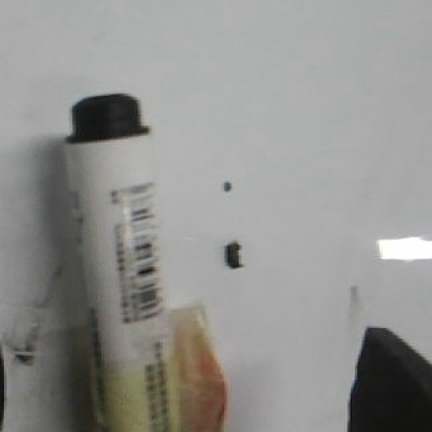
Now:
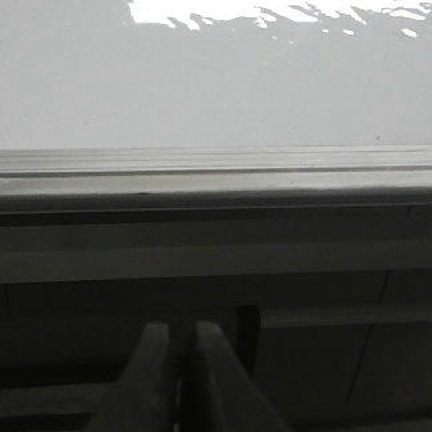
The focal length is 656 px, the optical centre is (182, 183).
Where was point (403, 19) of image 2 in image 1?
out of view
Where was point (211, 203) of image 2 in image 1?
out of view
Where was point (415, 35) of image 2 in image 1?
out of view
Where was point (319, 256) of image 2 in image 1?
out of view
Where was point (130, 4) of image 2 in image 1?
out of view
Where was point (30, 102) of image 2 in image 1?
out of view
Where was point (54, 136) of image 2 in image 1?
out of view
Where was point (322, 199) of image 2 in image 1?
out of view
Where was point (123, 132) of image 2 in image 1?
out of view
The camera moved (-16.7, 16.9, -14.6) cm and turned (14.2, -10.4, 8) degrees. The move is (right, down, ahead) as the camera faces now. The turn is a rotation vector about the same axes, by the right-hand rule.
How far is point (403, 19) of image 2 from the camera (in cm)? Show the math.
In image 1: out of view, so can't triangulate
Estimated depth ≈ 26.4 cm
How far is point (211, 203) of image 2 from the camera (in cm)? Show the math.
In image 1: out of view, so can't triangulate
Estimated depth ≈ 24.2 cm
